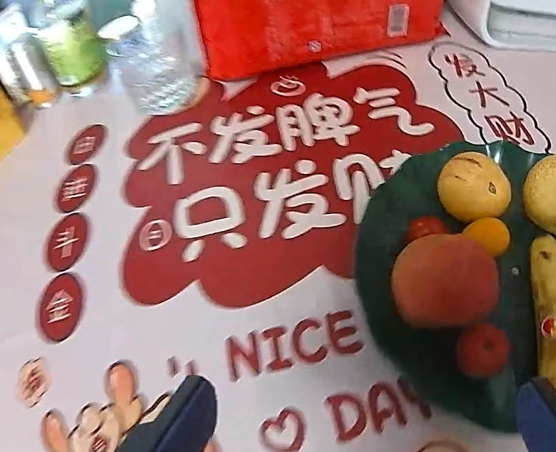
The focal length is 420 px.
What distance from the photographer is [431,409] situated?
0.760 ft

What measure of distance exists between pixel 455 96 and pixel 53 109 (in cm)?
51.2

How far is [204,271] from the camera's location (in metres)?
0.32

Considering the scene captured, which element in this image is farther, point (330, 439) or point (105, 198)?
point (105, 198)

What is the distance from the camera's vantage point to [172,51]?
0.42 metres

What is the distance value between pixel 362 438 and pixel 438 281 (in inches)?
4.26

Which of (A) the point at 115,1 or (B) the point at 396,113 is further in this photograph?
(A) the point at 115,1

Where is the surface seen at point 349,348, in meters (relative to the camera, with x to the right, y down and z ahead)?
(0.046, 0.081, 0.265)

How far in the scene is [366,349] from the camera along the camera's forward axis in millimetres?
263

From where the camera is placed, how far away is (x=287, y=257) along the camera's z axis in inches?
12.32

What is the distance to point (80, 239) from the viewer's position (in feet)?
1.18

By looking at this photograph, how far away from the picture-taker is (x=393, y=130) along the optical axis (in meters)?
0.38

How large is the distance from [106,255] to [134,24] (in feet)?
1.02

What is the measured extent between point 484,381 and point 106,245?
1.041 feet

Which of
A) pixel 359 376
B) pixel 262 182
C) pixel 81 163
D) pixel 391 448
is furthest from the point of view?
pixel 81 163

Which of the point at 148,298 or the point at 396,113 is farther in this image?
the point at 396,113

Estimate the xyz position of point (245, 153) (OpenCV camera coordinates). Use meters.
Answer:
(-0.031, -0.067, 0.384)

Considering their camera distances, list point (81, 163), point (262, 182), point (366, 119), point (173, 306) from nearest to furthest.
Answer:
1. point (173, 306)
2. point (262, 182)
3. point (366, 119)
4. point (81, 163)

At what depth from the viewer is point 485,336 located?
0.22 m

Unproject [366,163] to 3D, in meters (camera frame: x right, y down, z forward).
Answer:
(0.076, -0.055, 0.356)

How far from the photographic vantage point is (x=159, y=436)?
8.6 cm

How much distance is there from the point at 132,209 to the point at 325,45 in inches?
10.42

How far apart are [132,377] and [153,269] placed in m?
0.09
